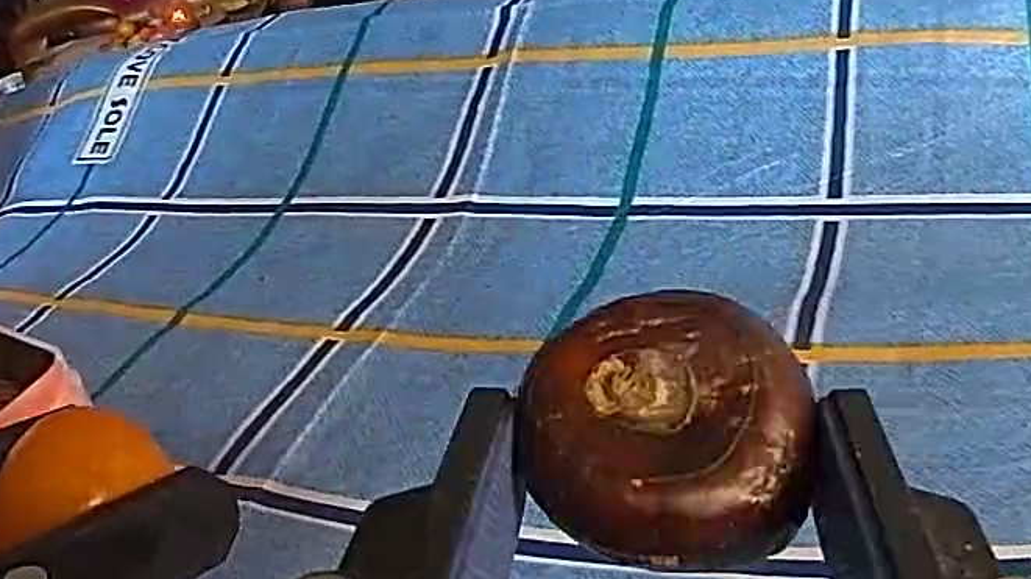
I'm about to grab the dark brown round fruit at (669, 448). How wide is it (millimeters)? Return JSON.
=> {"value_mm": 35}
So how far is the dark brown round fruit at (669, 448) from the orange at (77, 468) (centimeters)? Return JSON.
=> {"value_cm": 10.2}
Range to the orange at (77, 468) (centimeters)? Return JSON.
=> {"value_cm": 13.2}
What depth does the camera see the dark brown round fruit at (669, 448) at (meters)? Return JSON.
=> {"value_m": 0.108}
